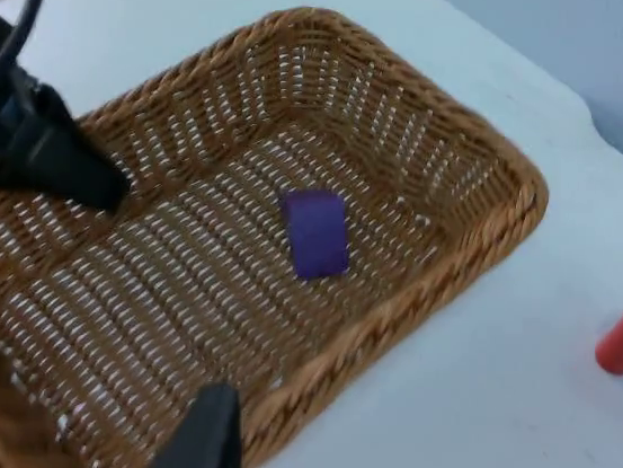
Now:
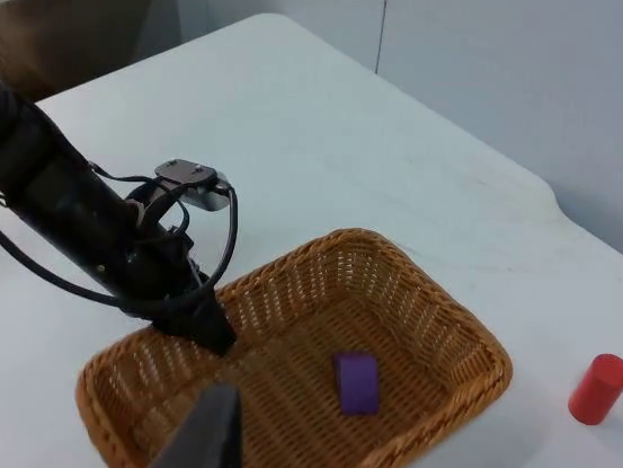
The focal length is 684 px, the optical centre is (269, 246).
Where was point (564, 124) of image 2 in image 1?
[611, 33]
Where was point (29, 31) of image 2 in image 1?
out of view
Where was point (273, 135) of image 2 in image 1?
hidden
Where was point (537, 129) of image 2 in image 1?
[580, 37]
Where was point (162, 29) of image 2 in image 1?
out of view
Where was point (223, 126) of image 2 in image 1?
[225, 27]
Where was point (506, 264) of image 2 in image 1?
hidden
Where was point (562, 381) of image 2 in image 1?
[590, 326]
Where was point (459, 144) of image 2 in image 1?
[488, 52]
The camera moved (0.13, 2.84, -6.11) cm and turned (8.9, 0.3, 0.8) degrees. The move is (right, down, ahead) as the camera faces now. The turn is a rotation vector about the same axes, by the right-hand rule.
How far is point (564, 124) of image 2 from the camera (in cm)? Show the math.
Match in image 1: (611, 33)
Lens distortion: small
Corrected for the turn = (611, 33) rotated by (-8.9, -0.3, -0.8) degrees = (592, 141)
Shift in x = 592 - 564 = 28 px
Pixels from centre = 592 - 269 = 323 px
Depth = (focal length * move right - pixels from centre * move ahead) / shift = (684 * 0.13 - 323 * (-6.11)) / 28 = (88.92 - (-1973.53)) / 28 = 2062.45 / 28 = 73.7 cm
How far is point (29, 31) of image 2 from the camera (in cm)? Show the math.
Match in image 1: out of view, so can't triangulate
Estimated depth ≈ 152.9 cm
